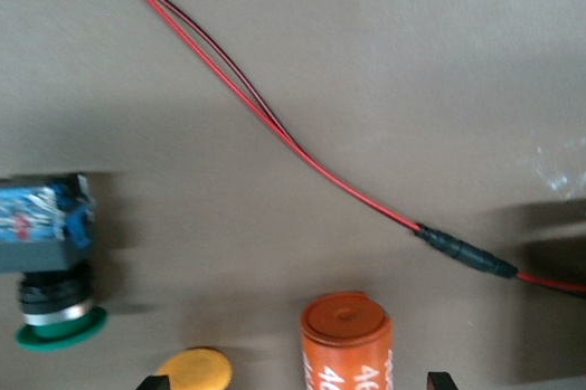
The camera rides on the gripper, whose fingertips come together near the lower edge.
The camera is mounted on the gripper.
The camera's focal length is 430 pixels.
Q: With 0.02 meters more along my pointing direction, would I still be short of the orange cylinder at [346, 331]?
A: yep
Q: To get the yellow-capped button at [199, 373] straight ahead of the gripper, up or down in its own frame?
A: down
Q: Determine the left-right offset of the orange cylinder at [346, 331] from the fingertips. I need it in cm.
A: right by 1.8 centimeters
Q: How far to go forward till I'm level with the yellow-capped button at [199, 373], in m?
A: 0.057 meters
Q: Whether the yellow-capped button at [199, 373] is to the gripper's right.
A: nope
